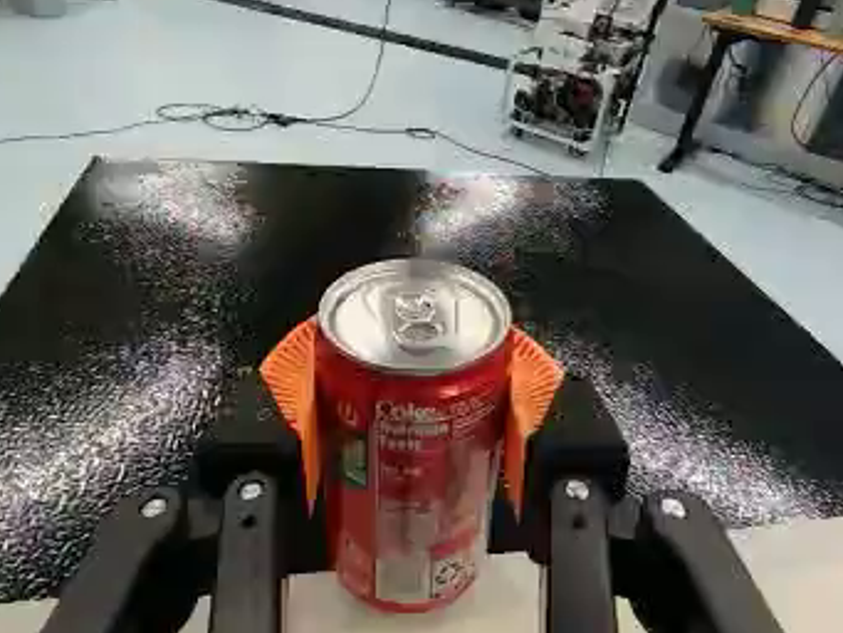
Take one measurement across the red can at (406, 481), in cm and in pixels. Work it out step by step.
True size: about 11.3 cm
Edges: (401, 610), (416, 261)
Size in pixels = sqrt((416 - 401)^2 + (610 - 261)^2) = 349 px
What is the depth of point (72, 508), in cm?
22.3
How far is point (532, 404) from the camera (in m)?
0.156
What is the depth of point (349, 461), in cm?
17.0
